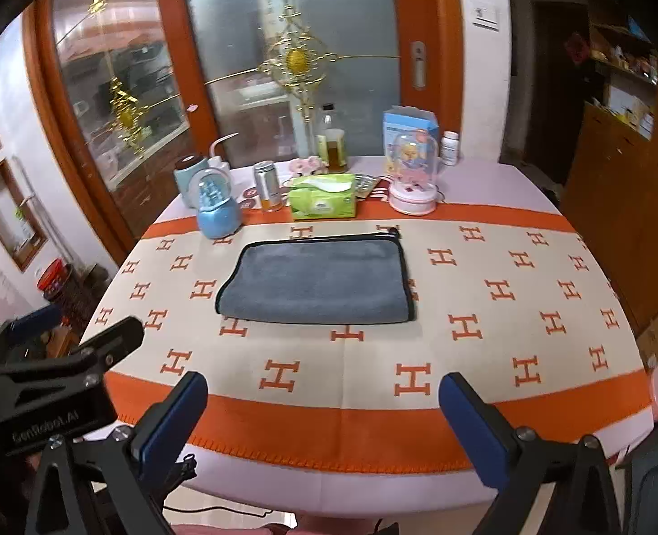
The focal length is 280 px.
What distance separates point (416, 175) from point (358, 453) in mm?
495

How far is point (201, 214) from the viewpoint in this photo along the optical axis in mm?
536

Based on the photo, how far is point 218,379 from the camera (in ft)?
1.107

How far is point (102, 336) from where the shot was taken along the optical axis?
0.321ft

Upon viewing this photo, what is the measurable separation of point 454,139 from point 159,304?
2.809ft

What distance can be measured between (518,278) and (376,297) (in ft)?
0.908

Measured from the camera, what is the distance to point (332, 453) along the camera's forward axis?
25.9 cm

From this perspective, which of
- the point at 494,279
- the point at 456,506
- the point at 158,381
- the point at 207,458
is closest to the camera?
the point at 456,506

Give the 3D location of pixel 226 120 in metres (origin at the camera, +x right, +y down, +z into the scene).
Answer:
(-0.338, -0.505, 0.792)

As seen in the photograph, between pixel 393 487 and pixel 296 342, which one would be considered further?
pixel 296 342

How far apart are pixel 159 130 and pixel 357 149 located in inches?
29.38

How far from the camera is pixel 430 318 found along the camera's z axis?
14.86 inches

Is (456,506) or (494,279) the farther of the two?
(494,279)

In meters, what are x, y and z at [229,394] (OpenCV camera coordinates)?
(-0.132, 0.167, 0.321)

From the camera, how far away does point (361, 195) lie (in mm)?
632

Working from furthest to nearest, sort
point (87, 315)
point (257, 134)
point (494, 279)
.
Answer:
point (87, 315)
point (257, 134)
point (494, 279)

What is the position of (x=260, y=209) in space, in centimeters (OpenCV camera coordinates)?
(-16.4, -14.3, 64.2)

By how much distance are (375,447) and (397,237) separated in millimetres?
370

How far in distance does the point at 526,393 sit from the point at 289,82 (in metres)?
0.924

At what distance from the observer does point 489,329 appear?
0.350 meters

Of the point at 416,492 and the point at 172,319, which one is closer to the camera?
the point at 416,492

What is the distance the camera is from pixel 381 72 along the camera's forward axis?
2.194 feet

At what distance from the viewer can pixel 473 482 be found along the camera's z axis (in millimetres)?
207
